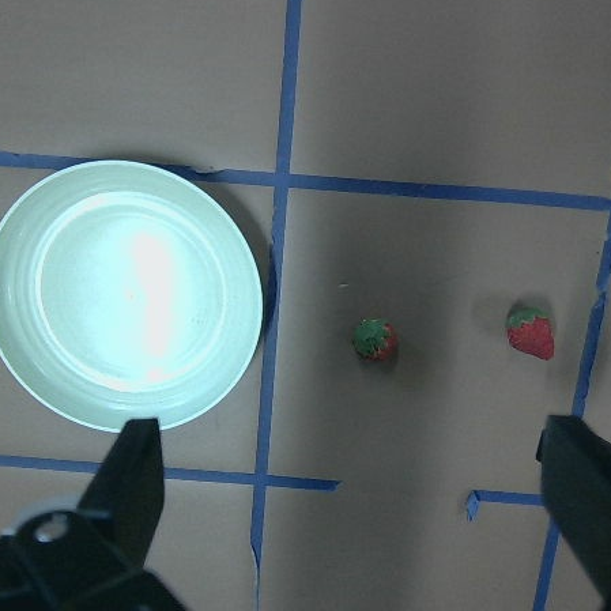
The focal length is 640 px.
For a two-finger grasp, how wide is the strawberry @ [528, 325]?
A gripper closing on the strawberry @ [528, 325] needs an opening of about 2.9 cm.
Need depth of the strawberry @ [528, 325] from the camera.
The distance between the camera and the strawberry @ [528, 325] comes out to 44.1 cm.
